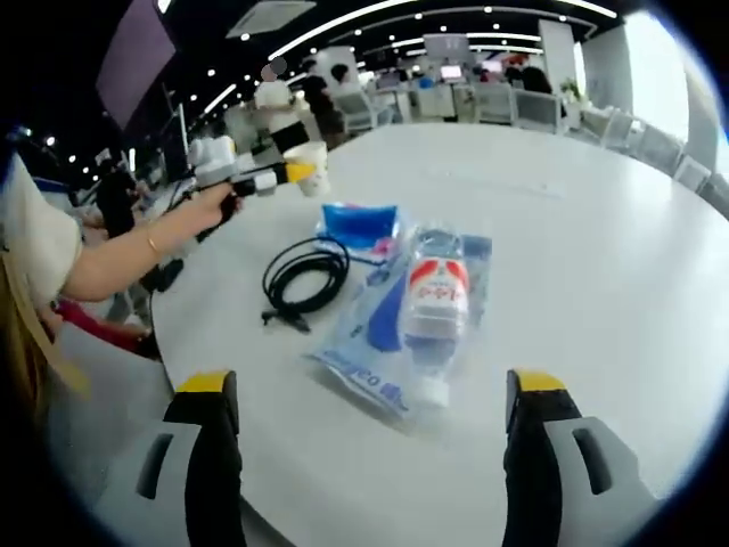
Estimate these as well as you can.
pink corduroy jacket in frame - False.
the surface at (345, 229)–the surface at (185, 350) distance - 30 centimeters.
